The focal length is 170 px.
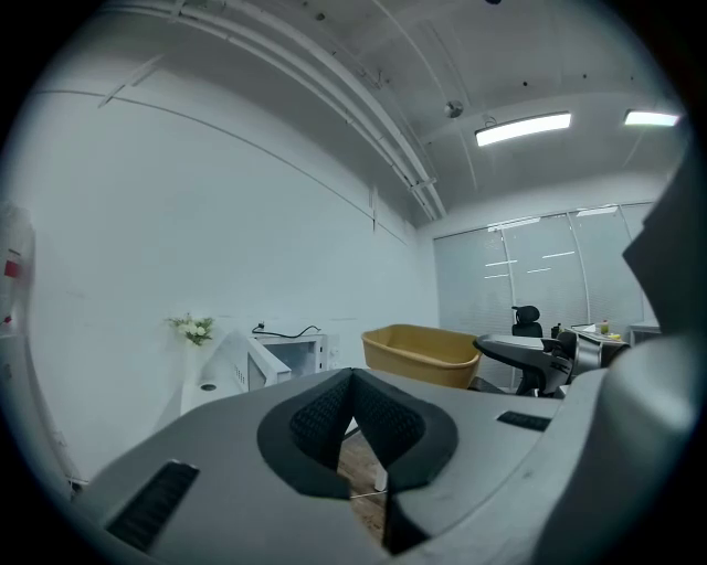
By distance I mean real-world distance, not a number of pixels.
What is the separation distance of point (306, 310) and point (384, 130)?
1895 mm

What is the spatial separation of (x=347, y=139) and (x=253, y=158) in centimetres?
144.7

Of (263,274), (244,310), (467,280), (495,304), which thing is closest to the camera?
(244,310)

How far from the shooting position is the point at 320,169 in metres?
1.370

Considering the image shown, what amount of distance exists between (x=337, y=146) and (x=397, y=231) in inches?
54.40

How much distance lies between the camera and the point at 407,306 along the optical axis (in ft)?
7.454

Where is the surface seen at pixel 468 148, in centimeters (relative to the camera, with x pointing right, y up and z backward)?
(196.9, 232.0, -207.2)

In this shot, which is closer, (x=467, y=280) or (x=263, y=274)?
(x=263, y=274)

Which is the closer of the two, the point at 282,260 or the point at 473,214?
the point at 282,260

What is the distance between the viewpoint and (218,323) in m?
0.704

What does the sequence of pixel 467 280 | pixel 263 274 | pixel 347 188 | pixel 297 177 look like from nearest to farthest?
pixel 263 274 → pixel 297 177 → pixel 347 188 → pixel 467 280

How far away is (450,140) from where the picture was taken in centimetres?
204.5

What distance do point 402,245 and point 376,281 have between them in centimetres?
97.1

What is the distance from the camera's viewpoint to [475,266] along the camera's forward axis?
2.284 meters

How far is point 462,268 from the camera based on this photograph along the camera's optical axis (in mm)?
2418

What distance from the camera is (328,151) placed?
4.851 ft

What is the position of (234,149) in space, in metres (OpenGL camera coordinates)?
(-0.806, 0.897, -0.796)

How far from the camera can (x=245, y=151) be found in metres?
0.856

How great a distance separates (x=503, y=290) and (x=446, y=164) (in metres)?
2.486

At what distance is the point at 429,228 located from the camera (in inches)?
112.39

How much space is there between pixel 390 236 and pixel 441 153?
6.597 ft

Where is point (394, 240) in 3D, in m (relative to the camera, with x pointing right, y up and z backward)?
(0.559, 0.593, -2.247)
